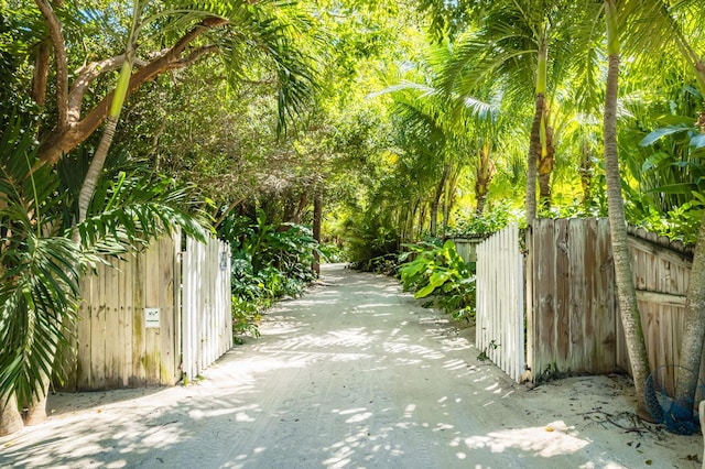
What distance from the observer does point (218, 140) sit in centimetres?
852

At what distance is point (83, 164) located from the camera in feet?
14.9

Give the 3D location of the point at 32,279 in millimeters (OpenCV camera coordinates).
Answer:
(-2174, 303, 3223)

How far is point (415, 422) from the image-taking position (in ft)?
13.2

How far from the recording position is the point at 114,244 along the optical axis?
4.50 metres

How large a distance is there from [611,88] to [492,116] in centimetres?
532

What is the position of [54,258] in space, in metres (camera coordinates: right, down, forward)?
(-2.11, 0.17, 3.36)

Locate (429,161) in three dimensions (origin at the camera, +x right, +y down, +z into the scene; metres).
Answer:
(2.35, -2.24, 14.53)

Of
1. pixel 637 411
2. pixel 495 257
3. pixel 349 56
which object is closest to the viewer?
pixel 637 411

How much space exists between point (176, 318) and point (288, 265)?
1024 cm

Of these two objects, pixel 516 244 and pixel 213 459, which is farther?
pixel 516 244

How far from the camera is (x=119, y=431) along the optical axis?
383 cm

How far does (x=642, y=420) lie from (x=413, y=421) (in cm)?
182

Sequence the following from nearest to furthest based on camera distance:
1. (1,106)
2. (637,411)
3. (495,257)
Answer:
1. (637,411)
2. (1,106)
3. (495,257)

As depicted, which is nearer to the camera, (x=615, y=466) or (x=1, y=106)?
(x=615, y=466)

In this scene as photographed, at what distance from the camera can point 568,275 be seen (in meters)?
4.95

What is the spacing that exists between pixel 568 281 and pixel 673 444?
1.85 meters

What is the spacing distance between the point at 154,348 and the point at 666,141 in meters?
5.91

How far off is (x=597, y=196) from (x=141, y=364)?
657cm

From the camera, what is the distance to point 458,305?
9492mm

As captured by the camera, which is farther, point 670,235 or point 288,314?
point 288,314

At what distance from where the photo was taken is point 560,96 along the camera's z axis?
9602 millimetres

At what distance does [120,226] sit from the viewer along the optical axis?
4680 mm
